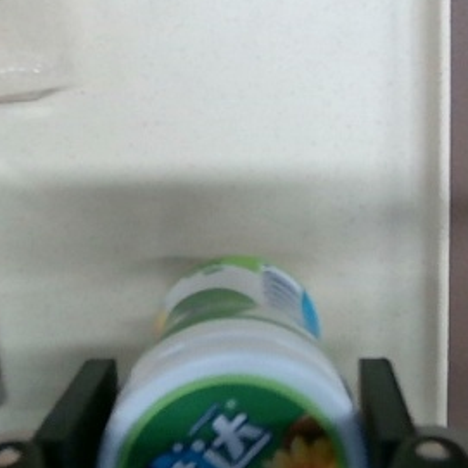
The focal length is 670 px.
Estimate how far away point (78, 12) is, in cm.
21.1
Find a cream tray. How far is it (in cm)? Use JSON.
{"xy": [242, 50], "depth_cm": 21.4}
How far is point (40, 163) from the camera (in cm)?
21.6
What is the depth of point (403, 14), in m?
0.214
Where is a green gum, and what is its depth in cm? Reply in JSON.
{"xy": [230, 458], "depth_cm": 13.1}
